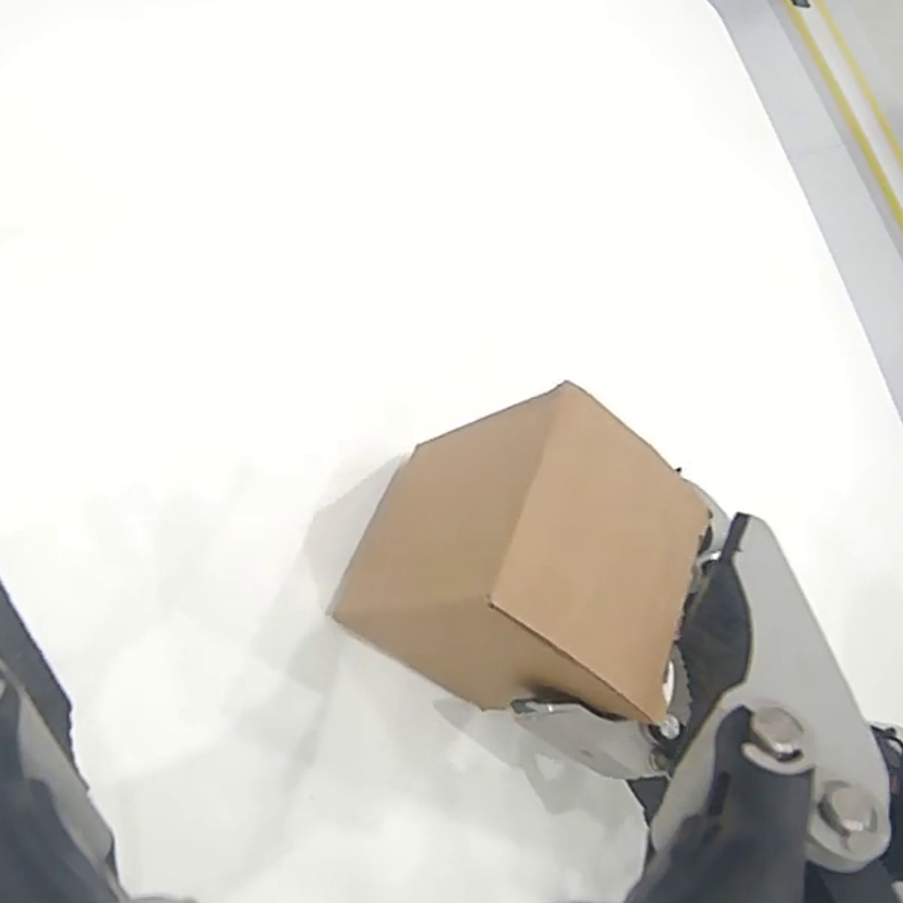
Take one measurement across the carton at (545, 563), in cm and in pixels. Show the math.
True size: about 11.4 cm
Endpoints: (472, 703), (621, 419)
Apparent size = sqrt((621 - 472)^2 + (703 - 419)^2) = 321 px
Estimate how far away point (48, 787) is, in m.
0.072
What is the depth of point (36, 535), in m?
0.212
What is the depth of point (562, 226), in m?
0.390
